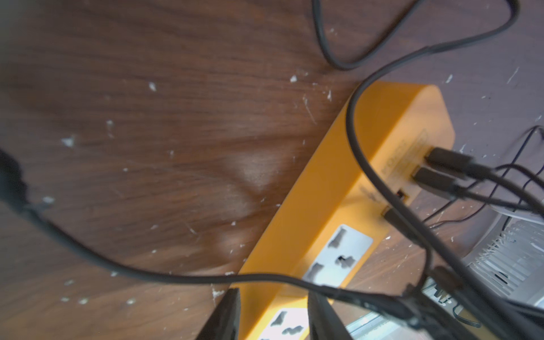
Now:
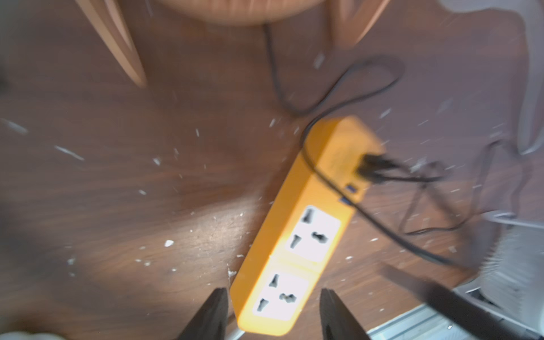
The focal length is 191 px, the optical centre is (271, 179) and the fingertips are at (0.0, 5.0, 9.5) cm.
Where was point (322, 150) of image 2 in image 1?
[382, 140]
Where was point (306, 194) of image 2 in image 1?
[342, 210]
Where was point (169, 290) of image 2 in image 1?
[127, 325]
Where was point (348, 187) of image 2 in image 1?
[396, 196]
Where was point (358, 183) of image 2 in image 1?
[408, 189]
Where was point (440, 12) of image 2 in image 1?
out of view
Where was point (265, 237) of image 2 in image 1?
[268, 257]
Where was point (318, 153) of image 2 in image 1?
[373, 145]
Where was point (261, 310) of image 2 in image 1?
out of view
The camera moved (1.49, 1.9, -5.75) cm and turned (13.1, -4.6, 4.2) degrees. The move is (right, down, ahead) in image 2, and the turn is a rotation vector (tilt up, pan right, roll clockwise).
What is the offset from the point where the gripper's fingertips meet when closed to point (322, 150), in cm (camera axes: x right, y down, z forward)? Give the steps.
In image 1: (382, 140)
Lens distortion: small
Without the rotation = (382, 140) rotated by (-13.1, 4.6, -4.2) degrees = (399, 175)
Shift in x = 399 - 322 = 77 px
Pixels from centre = 399 - 271 = 128 px
Depth = (focal length · move right - pixels from centre · move ahead) / shift = (191 · 1.49 - 128 · (-5.75)) / 77 = (284.59 - (-736)) / 77 = 1020.59 / 77 = 13.3 cm
Right of the camera = (x - centre x) · depth / focal length = (322 - 271) · 13.3 / 191 = 3.6 cm
Down from the camera = (y - centre y) · depth / focal length = (150 - 179) · 13.3 / 191 = -2.0 cm
From the fingertips = (right, down, depth) - fingertips = (3.6, -2.0, 13.3) - (0.0, 5.0, 9.5) = (3.6, -7.0, 3.8) cm
Would closing now pinch that exact spot? no
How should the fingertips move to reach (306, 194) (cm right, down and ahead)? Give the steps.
In image 1: (342, 210)
Lens distortion: small
Without the rotation = (342, 210) rotated by (-13.1, 4.6, -4.2) degrees = (369, 253)
Shift in x = 369 - 306 = 63 px
Pixels from centre = 369 - 271 = 98 px
Depth = (focal length · move right - pixels from centre · move ahead) / shift = (191 · 1.49 - 98 · (-5.75)) / 63 = (284.59 - (-563.5)) / 63 = 848.09 / 63 = 13.5 cm
Right of the camera = (x - centre x) · depth / focal length = (306 - 271) · 13.5 / 191 = 2.5 cm
Down from the camera = (y - centre y) · depth / focal length = (194 - 179) · 13.5 / 191 = 1.1 cm
From the fingertips = (right, down, depth) - fingertips = (2.5, 1.1, 13.5) - (0.0, 5.0, 9.5) = (2.5, -3.9, 4.0) cm
Would closing now pinch that exact spot? no
